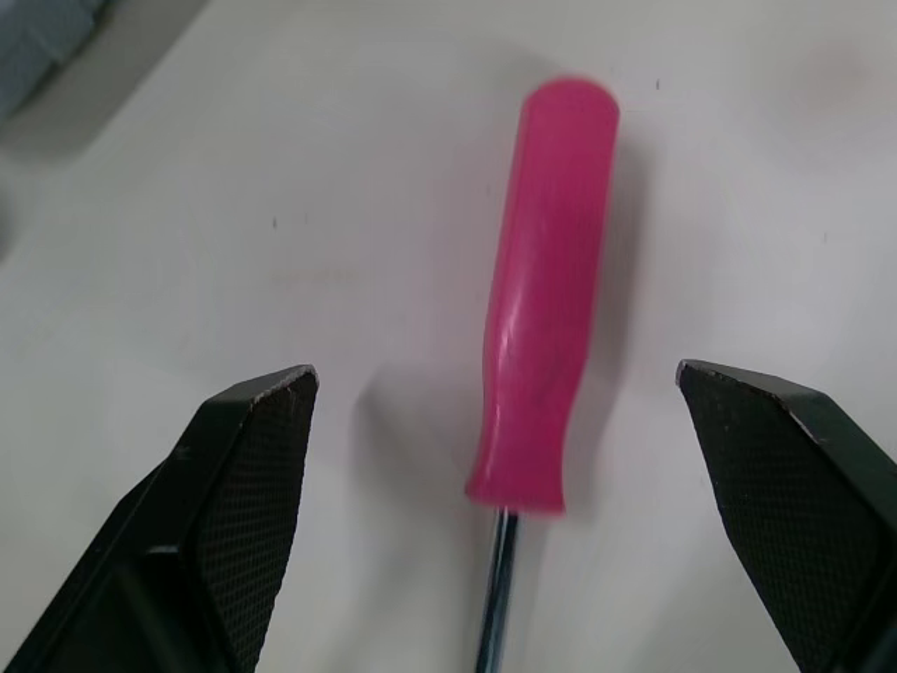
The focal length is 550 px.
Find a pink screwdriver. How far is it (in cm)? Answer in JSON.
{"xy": [547, 295], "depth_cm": 10.2}
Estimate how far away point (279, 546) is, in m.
0.08
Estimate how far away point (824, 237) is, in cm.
11.7
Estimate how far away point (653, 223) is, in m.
0.12
